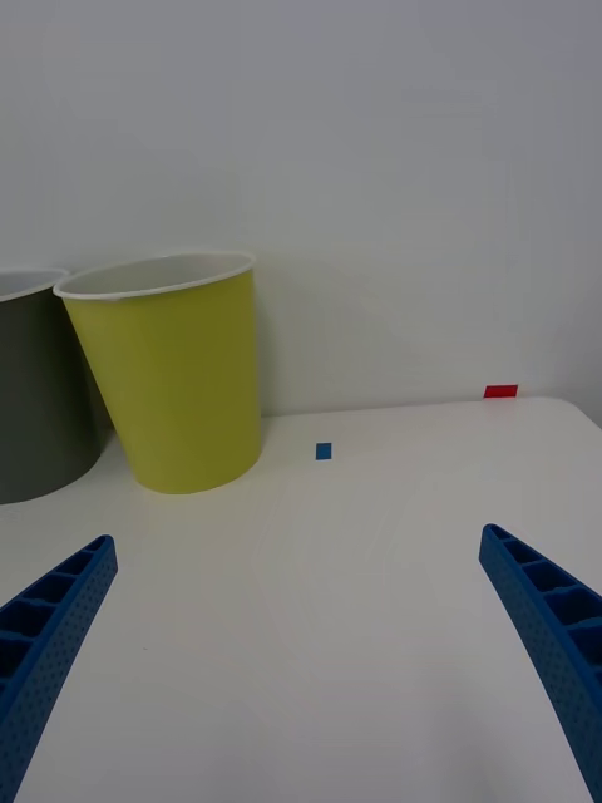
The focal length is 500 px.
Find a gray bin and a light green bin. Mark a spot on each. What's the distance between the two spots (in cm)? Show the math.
Gray bin: at (38, 389), depth: about 52.0 cm
Light green bin: at (176, 377), depth: about 47.1 cm
Gap in the image plane: about 16.0 cm
Depth gap = 52.0 - 47.1 = 4.9 cm
Straight-line distance = sqrt(gap in the image plane^2 + depth gap^2) = sqrt(16.0^2 + 4.9^2) = 16.7 cm
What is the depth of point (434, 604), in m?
0.379
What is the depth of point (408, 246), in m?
0.592
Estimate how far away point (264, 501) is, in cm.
51.8
